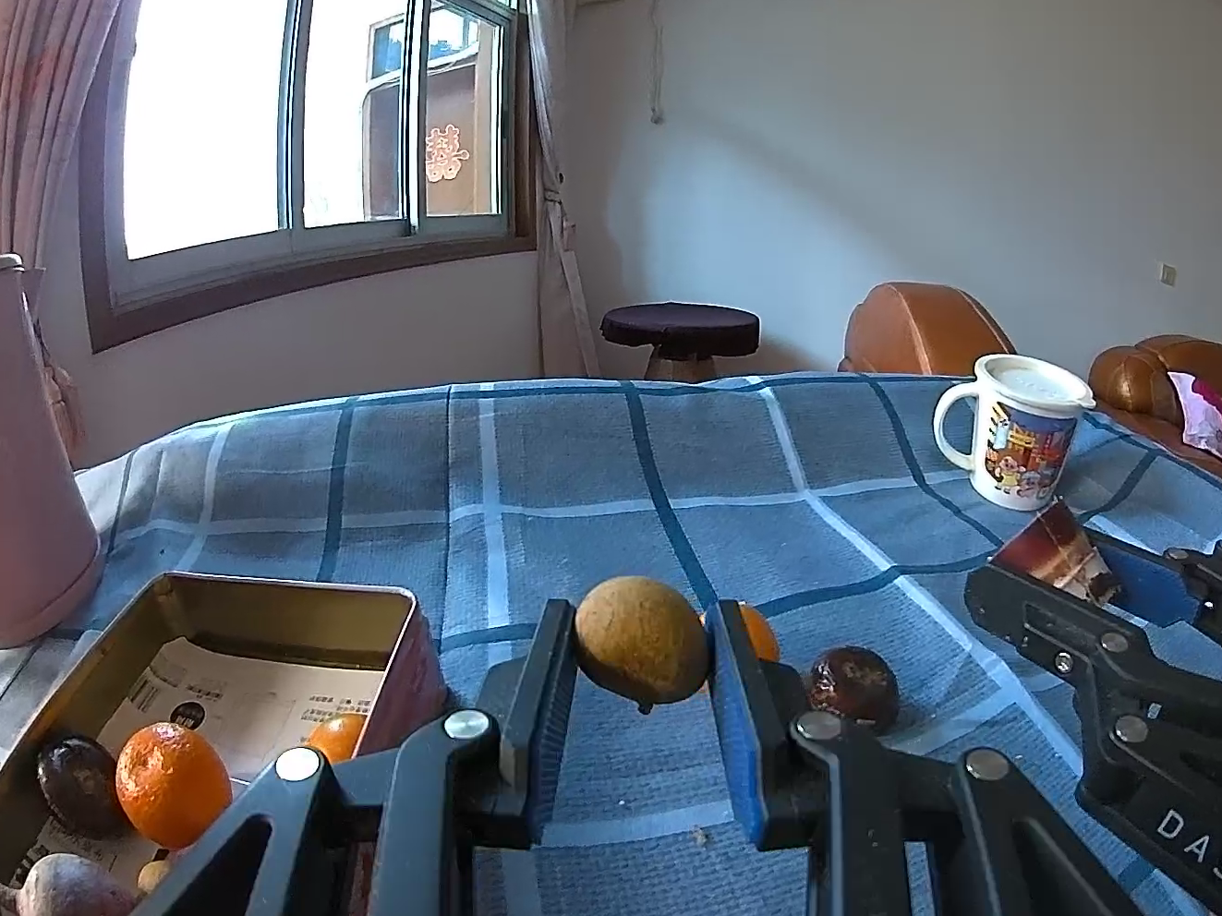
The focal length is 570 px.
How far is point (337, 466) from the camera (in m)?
0.341
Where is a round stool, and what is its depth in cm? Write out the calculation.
Pixel: (681, 333)
Opposite edges: (602, 336), (758, 347)
Size in pixels = sqrt((758 - 602)^2 + (347 - 336)^2) = 156 px
Real size ≈ 59.7 cm
Distance = focal length * real size / size in pixels = 570 * 59.7 / 156 = 218.1 cm
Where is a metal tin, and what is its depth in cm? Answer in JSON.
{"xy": [196, 601], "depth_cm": 20.7}
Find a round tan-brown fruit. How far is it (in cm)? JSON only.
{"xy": [641, 640], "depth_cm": 10.4}
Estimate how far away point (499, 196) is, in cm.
210.5
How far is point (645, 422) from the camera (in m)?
0.396
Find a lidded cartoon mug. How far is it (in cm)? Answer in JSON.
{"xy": [1022, 430], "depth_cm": 33.3}
